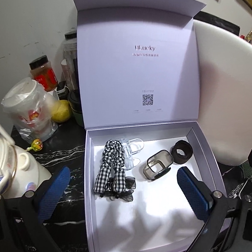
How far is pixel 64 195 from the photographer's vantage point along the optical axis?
0.20 metres

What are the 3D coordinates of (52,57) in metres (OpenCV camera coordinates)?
(-0.219, -0.208, 0.307)

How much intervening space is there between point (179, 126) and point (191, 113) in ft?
0.12

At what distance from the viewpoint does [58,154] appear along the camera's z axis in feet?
0.82

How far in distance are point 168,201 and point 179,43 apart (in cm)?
28.2

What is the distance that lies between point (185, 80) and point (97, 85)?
15.5 centimetres

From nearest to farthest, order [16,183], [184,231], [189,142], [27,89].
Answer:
[16,183], [184,231], [27,89], [189,142]

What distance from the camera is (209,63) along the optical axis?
0.584 feet

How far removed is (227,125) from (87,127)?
0.860 ft

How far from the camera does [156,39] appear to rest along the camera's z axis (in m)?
0.18

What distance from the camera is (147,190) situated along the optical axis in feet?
0.69

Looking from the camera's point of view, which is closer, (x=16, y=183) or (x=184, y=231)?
(x=16, y=183)

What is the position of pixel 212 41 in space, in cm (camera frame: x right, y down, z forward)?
(15.0, -14.7, 15.3)

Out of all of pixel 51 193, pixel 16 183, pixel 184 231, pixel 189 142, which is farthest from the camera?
pixel 189 142

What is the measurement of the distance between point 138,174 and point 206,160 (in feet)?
0.44

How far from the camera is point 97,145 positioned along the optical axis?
0.852ft

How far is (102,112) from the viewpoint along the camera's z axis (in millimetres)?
214

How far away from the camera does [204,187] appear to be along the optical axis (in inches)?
2.86

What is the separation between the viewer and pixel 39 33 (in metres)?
0.24

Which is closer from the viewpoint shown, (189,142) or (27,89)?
(27,89)

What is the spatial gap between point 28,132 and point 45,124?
0.155 ft

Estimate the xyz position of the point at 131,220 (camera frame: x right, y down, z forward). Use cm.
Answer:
(1.1, 15.7, 17.4)

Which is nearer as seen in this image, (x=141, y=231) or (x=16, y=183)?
(x=16, y=183)
